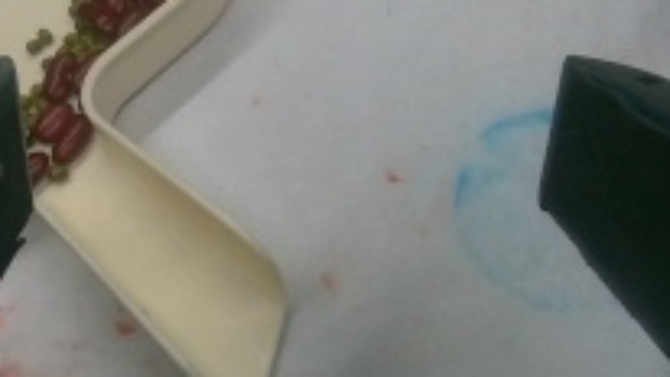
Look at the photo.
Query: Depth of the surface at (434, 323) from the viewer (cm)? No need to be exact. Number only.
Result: 15
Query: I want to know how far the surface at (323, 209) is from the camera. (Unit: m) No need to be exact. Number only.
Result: 0.16
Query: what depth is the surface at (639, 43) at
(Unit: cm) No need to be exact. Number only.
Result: 18
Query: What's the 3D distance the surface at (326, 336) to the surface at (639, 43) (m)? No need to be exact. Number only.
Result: 0.10
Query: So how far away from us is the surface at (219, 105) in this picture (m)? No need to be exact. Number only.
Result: 0.18
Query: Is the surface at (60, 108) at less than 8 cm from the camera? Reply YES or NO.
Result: NO.
